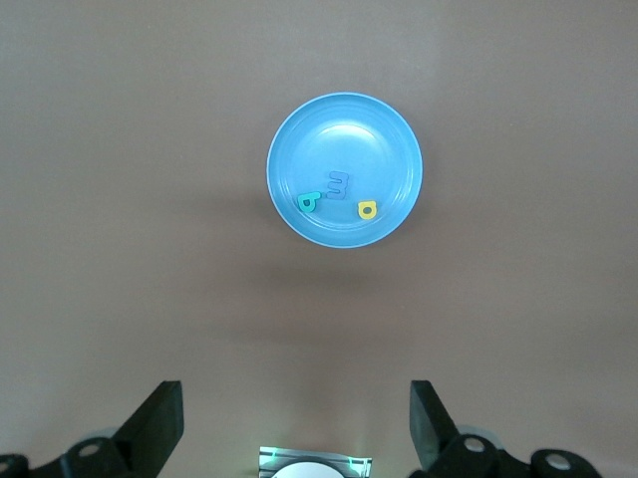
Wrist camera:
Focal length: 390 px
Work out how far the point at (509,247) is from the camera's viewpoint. 541 mm
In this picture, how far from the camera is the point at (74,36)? 470 mm
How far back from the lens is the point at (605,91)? 476 mm
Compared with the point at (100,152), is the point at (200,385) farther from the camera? yes
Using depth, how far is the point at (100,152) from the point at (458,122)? 472 mm
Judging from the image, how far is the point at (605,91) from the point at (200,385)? 707 mm
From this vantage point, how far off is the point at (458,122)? 492 mm
